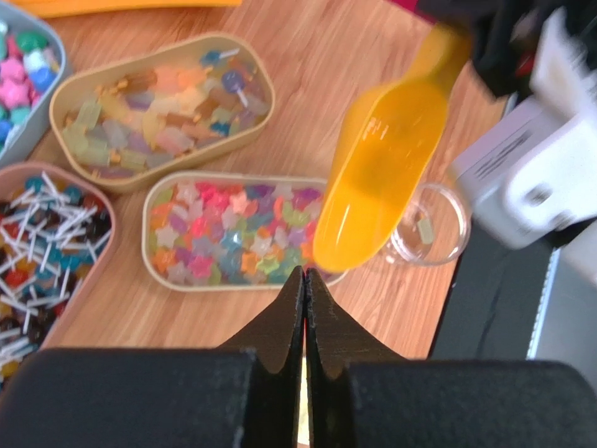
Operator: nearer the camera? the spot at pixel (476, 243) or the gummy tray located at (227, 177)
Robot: gummy tray located at (227, 177)
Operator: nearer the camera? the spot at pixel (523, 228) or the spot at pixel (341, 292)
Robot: spot at pixel (523, 228)
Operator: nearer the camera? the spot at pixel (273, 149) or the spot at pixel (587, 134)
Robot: spot at pixel (587, 134)
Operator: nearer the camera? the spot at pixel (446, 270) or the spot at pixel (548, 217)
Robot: spot at pixel (548, 217)
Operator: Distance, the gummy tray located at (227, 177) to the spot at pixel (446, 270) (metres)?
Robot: 0.268
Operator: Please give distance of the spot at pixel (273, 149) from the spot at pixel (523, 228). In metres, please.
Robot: 0.311
